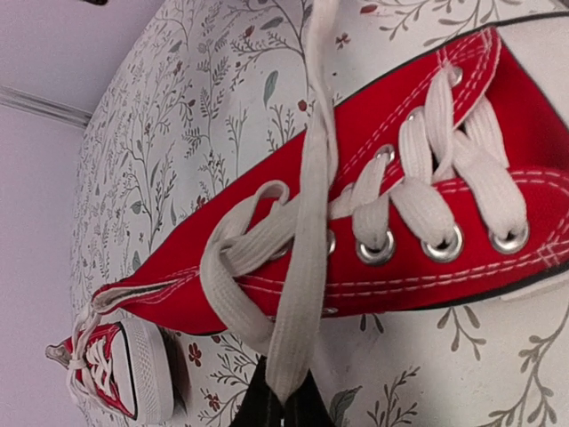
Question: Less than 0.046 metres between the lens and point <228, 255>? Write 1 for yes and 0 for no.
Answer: 0

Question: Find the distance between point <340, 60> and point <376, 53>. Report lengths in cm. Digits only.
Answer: 2.1

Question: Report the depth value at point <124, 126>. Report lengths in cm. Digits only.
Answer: 37.9

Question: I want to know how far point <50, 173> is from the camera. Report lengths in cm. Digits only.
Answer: 53.6

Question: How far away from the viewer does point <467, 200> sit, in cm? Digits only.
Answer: 5.7

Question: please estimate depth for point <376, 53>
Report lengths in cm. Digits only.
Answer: 13.5

